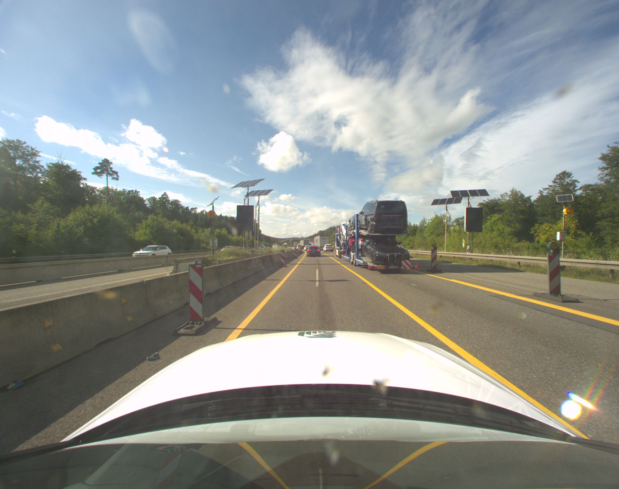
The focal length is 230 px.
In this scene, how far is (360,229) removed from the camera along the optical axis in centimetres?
1537

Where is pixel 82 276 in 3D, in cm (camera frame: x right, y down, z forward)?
(-1154, 163, 1152)

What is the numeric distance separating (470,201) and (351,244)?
11.1 meters

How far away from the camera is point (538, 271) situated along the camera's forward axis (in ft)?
37.0

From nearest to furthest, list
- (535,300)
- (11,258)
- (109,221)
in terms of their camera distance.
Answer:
(535,300), (11,258), (109,221)

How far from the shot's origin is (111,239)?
95.9 ft

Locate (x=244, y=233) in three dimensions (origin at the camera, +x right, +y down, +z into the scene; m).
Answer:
(-5.76, -0.80, 19.27)

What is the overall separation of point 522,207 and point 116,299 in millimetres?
102133

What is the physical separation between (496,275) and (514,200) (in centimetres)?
9078

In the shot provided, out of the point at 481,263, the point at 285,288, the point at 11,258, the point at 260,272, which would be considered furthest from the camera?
the point at 11,258

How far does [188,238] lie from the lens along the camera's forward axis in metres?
47.0

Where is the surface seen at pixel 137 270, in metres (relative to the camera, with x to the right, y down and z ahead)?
(-10.78, 1.65, 14.17)

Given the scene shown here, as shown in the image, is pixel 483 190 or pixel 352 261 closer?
pixel 352 261

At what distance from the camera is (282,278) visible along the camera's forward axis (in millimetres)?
10625

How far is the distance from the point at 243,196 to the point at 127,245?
2054 cm

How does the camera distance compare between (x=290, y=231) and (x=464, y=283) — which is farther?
(x=290, y=231)

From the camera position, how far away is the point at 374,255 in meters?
12.1

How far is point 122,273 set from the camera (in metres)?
12.4

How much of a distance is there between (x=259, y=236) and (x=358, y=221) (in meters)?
11.7

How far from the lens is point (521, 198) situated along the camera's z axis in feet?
249

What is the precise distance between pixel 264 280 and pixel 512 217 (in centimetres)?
9647

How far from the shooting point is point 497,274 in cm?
1085

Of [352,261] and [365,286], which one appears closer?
[365,286]
